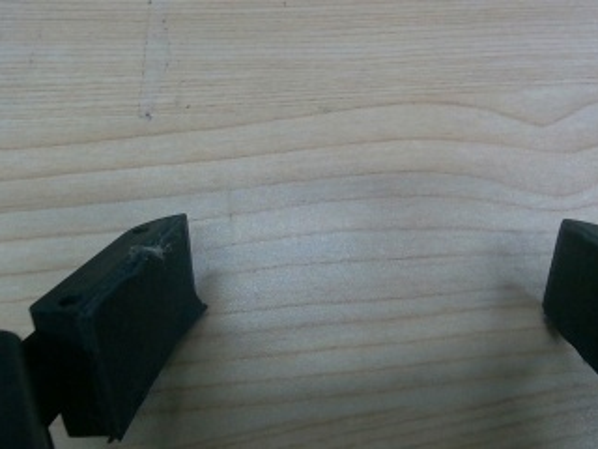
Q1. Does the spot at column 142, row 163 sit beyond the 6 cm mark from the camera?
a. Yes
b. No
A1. a.

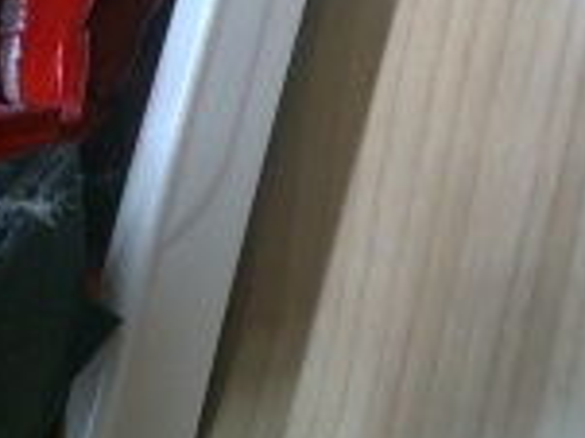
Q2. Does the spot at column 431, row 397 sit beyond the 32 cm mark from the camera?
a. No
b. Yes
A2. a.

